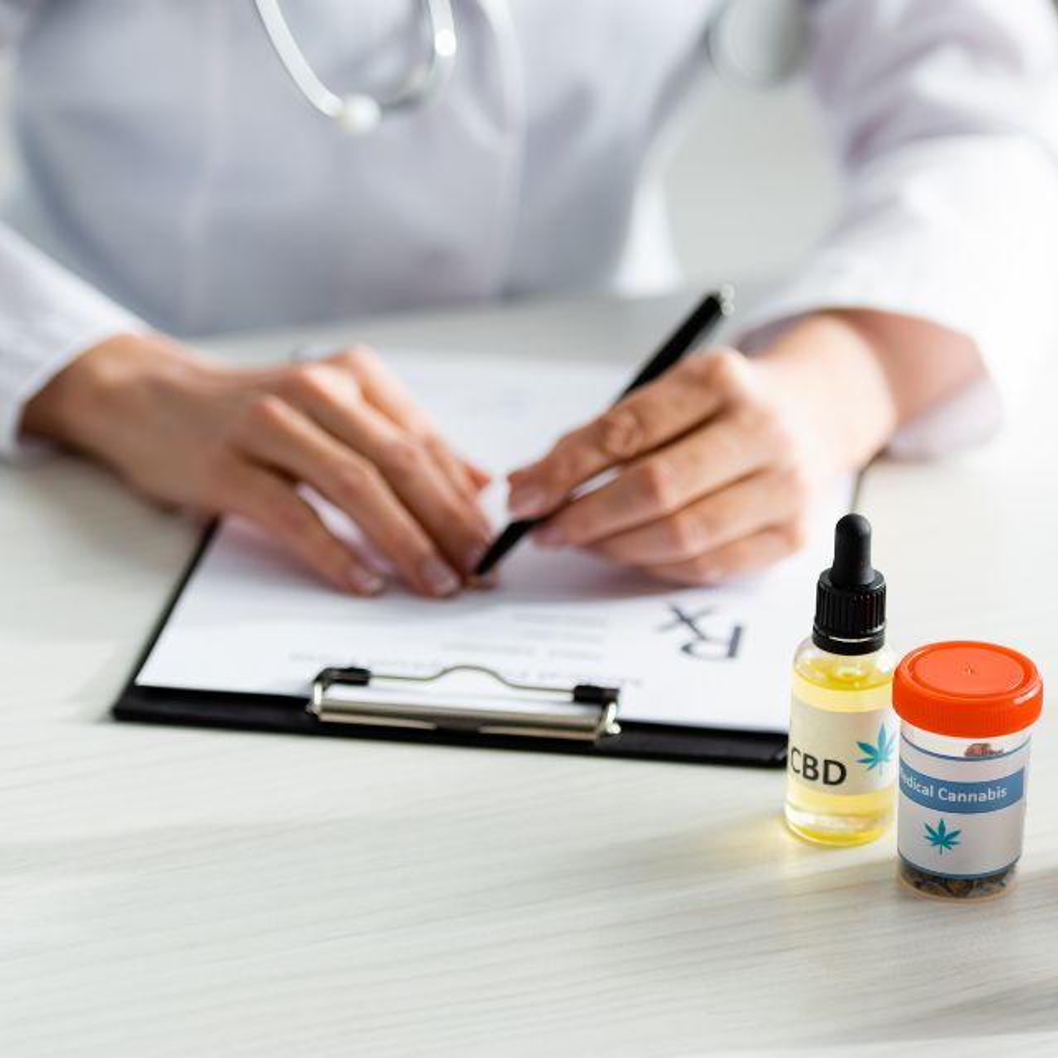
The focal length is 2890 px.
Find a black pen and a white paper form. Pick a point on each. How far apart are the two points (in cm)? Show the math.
Black pen: pixel (646, 376), depth ≈ 99.7 cm
White paper form: pixel (529, 601), depth ≈ 96.5 cm
Offset across the image ≈ 8.5 cm
Depth offset = 99.7 - 96.5 = 3.2 cm
Straight-line distance = √(offset across the image² + depth offset²) = √(8.5² + 3.2²) = 9.1 cm
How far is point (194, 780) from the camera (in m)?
0.864
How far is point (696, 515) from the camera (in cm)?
96.7
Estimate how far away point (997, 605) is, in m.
0.972
